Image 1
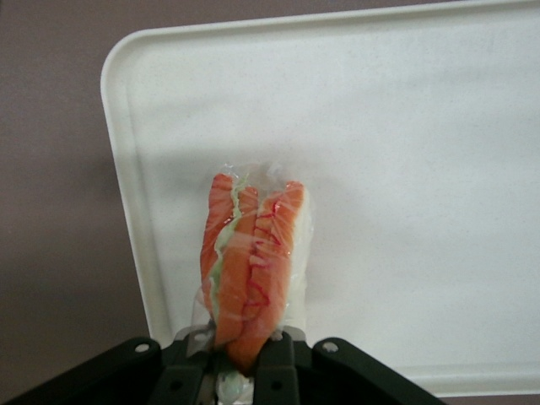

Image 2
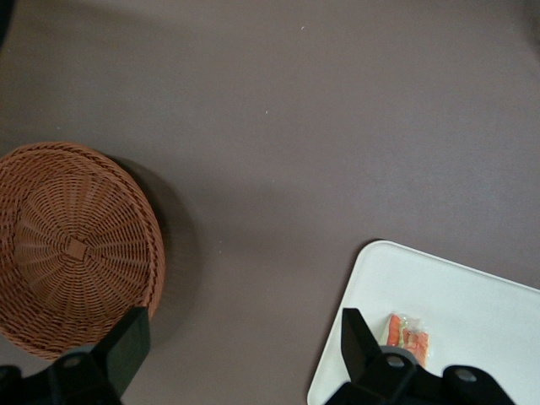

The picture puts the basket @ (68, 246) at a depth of 459 millimetres.
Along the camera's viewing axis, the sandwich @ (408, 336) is 404 millimetres out.
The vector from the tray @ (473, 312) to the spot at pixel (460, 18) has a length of 358 millimetres.
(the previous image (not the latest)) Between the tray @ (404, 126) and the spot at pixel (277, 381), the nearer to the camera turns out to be the spot at pixel (277, 381).
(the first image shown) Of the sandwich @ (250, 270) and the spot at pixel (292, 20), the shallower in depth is the sandwich @ (250, 270).
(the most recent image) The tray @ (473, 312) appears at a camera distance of 410 millimetres.
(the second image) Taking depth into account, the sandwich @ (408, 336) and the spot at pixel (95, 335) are 418 millimetres apart.
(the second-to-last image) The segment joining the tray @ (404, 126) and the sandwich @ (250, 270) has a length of 141 millimetres.
